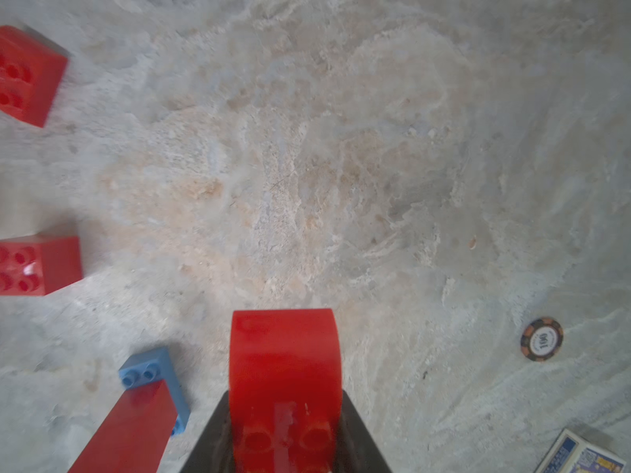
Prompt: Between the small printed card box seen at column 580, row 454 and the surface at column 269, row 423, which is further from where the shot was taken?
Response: the small printed card box seen at column 580, row 454

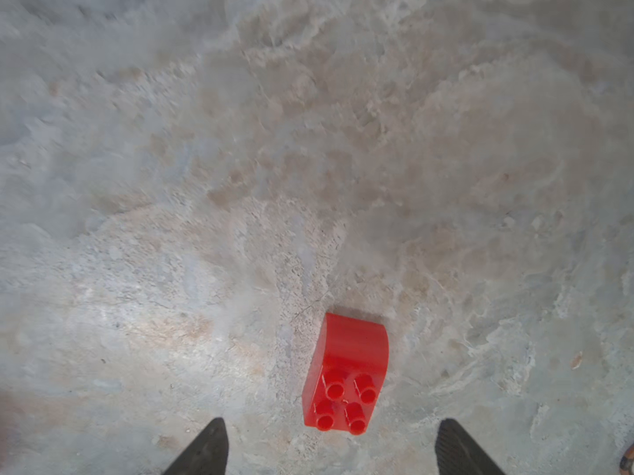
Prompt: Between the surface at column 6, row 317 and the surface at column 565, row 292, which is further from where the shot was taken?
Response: the surface at column 565, row 292

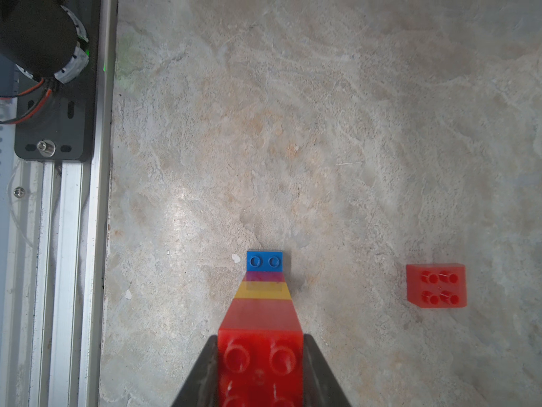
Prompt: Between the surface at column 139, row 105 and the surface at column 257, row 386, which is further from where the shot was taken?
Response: the surface at column 139, row 105

